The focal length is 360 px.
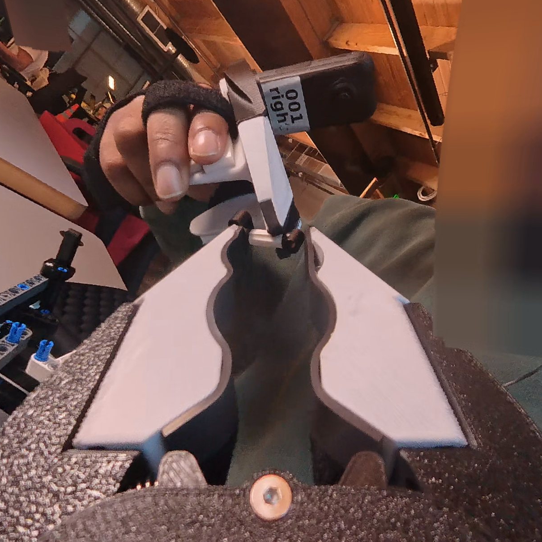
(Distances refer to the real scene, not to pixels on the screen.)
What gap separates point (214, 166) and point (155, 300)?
0.10m

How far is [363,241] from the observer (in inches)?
13.51

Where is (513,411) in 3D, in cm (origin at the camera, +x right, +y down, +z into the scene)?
(4.6, 2.7, 6.8)

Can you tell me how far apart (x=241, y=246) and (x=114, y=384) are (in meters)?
0.07

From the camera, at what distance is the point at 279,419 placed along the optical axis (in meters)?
0.29

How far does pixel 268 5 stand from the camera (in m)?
3.70

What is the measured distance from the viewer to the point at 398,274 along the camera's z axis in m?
0.30

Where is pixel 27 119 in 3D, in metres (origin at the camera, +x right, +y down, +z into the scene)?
(-0.626, -0.391, 0.946)

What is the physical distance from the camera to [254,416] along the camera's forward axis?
0.30 metres

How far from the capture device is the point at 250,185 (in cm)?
22.1

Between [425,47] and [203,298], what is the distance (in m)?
3.77

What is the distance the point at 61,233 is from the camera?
0.52m

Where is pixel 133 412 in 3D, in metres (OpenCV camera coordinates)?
(-0.026, 0.027, 0.069)

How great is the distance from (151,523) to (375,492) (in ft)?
0.10

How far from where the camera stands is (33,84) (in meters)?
3.14

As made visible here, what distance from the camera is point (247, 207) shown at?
205 mm
